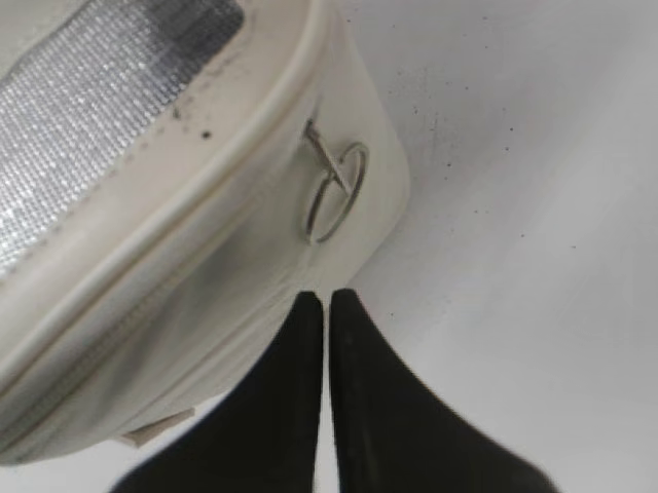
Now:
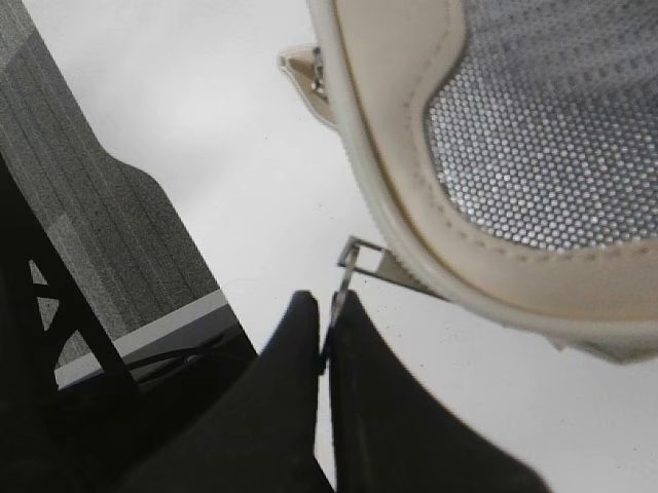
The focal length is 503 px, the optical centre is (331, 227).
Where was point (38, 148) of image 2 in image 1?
out of view
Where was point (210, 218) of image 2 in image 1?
out of view
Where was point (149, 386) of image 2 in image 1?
out of view
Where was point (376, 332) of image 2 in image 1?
on the gripper
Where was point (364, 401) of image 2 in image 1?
on the gripper
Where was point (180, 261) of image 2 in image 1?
out of view
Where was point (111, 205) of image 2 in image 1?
out of view
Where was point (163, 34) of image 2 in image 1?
out of view
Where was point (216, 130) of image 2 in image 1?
out of view
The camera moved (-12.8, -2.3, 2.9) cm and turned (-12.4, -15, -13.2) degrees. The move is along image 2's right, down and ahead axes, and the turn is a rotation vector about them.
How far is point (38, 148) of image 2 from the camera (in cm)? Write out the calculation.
Match in image 1: out of view, so can't triangulate
Depth ≈ 156.4 cm
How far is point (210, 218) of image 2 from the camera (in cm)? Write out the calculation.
Match in image 1: out of view, so can't triangulate
Depth ≈ 30.7 cm
